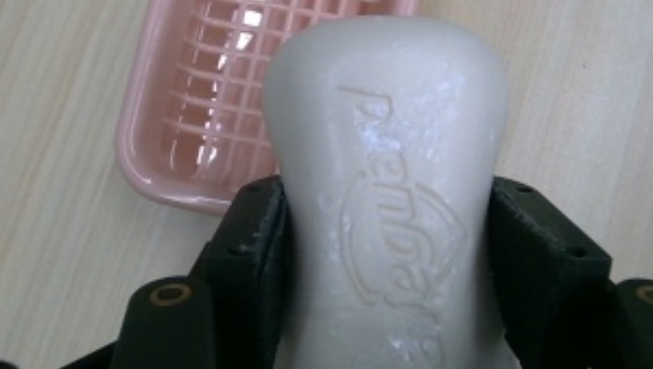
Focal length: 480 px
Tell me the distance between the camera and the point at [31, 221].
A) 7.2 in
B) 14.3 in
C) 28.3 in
A

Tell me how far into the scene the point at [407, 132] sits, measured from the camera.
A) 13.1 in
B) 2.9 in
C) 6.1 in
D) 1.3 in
B

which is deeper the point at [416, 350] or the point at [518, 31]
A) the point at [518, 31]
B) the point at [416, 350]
A

